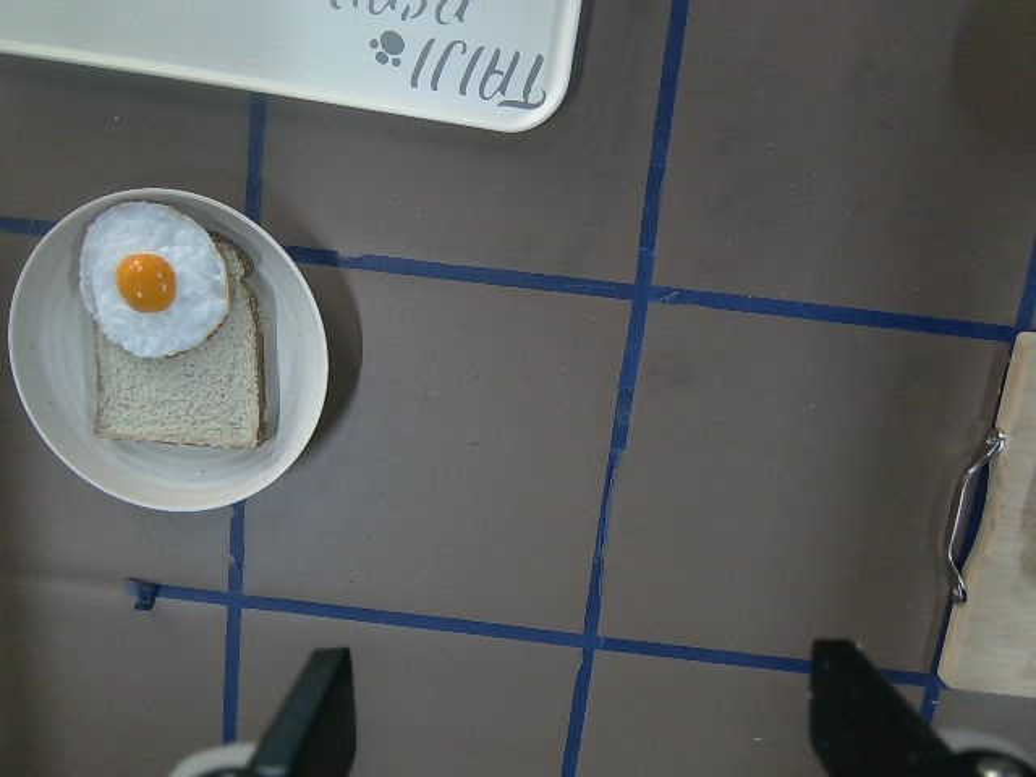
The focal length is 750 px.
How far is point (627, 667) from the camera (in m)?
0.518
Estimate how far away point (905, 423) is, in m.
0.479
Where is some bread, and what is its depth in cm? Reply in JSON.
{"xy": [199, 395], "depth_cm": 47.4}
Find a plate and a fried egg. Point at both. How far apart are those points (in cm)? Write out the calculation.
Plate: at (159, 476), depth ~ 49.4 cm
Fried egg: at (152, 274), depth ~ 44.5 cm
Offset across the image ~ 12.8 cm
Depth offset = 49.4 - 44.5 = 4.9 cm
Total distance = sqrt(offset across the image**2 + depth offset**2) = sqrt(12.8**2 + 4.9**2) = 13.7 cm
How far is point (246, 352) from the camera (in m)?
0.467
